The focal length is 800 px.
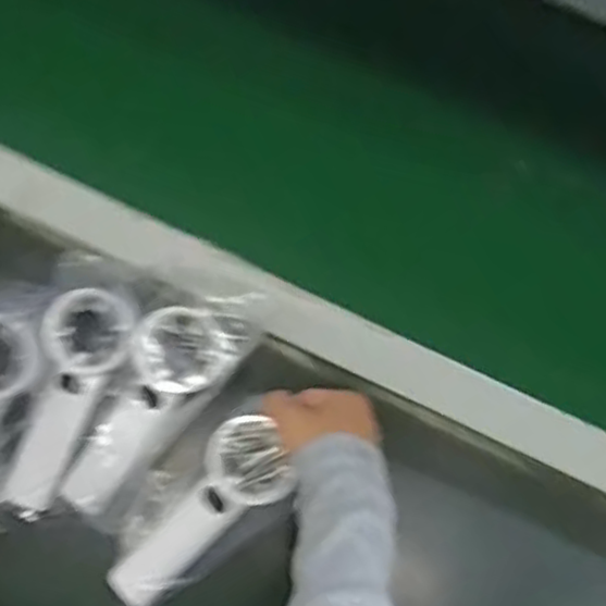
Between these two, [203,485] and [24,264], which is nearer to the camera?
[203,485]

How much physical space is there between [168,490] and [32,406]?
0.111 meters

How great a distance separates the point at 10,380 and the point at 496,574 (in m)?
0.415

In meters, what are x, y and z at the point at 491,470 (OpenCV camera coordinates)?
(0.136, 0.121, 0.576)

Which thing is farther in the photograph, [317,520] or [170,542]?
[170,542]

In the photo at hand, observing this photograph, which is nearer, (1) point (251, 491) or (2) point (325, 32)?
(1) point (251, 491)

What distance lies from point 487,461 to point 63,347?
31.0 cm

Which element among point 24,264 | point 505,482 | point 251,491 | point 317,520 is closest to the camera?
point 317,520

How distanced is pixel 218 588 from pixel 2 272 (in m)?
0.311

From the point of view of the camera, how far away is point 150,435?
21.43 inches

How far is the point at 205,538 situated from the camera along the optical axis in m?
0.528

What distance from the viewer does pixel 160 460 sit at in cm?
57.2

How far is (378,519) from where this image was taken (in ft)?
1.441

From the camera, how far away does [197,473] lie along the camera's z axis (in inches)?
21.61

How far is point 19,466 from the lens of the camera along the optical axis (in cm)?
54.2

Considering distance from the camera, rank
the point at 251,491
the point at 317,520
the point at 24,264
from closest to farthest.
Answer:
the point at 317,520 → the point at 251,491 → the point at 24,264

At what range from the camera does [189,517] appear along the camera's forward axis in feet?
1.739

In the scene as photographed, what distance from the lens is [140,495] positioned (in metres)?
0.566

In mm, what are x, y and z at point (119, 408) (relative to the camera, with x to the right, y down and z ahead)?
(-125, 72, 539)

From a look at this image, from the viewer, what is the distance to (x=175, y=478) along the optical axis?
55.8 cm

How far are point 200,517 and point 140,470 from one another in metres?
0.062

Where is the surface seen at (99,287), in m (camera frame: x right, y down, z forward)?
(-0.138, -0.010, 0.538)

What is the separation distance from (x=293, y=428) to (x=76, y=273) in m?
0.177
